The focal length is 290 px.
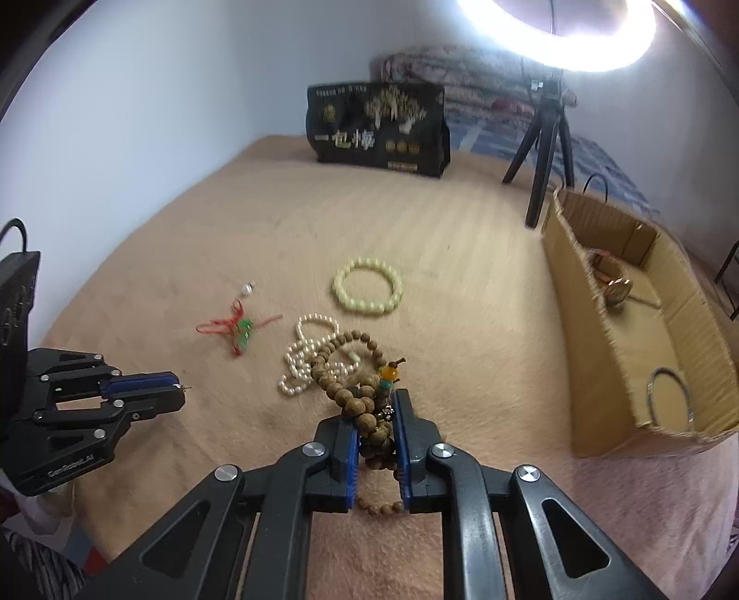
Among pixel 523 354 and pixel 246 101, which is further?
pixel 246 101

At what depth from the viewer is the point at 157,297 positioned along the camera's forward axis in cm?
24.6

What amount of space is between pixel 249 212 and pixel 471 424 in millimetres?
355

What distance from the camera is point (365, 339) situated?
0.602 feet

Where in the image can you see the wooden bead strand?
(365, 406)

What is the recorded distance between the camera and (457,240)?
26.9 centimetres

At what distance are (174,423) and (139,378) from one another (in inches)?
1.82

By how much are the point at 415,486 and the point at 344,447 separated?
0.025m

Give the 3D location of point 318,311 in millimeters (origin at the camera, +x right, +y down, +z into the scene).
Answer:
(-41, -8, 218)

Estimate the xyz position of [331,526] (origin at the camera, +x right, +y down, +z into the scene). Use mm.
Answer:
(-21, 110, 122)

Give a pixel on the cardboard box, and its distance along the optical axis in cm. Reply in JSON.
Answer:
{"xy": [596, 369], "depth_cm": 12.4}

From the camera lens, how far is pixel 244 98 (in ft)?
1.479

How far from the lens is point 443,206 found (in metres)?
0.316

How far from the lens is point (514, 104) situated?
711 mm

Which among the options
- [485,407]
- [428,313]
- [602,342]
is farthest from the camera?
[428,313]

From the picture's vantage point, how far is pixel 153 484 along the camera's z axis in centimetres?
13.0

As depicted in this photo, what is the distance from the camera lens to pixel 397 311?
0.213m

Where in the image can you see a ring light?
[577, 42]

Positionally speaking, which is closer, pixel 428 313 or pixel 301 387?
pixel 301 387

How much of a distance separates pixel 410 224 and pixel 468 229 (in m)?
0.062
